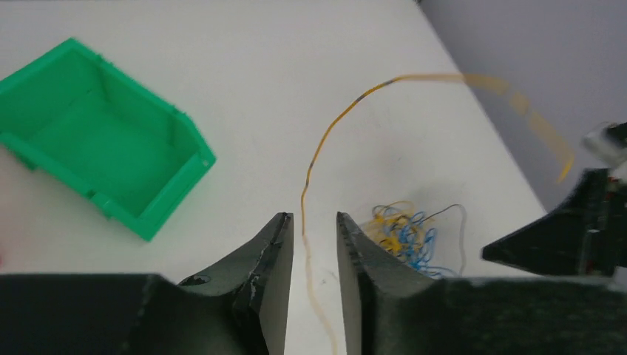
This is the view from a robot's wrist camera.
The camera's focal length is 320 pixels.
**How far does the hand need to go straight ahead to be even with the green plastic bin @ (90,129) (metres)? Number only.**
0.195

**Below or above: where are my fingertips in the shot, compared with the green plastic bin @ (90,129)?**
below

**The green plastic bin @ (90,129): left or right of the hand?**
left

